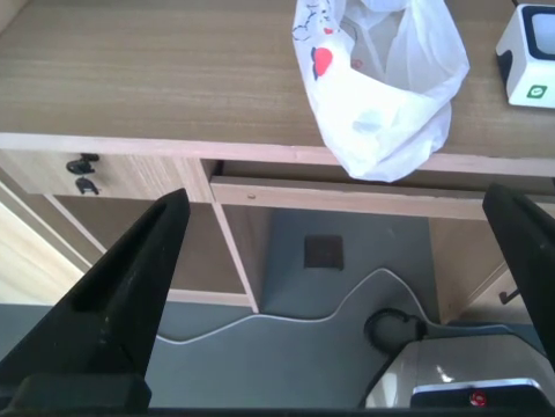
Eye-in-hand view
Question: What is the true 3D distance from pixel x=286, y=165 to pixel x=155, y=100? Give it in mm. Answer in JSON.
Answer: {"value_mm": 183}

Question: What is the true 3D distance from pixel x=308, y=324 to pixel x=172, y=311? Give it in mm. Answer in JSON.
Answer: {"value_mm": 378}

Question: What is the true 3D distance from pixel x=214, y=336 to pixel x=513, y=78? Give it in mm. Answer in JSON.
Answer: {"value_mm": 880}

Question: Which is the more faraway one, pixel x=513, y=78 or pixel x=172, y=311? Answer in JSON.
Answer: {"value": "pixel x=172, y=311"}

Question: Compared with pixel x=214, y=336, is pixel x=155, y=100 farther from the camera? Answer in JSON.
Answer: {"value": false}

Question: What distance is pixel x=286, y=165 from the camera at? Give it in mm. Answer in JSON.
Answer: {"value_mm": 523}

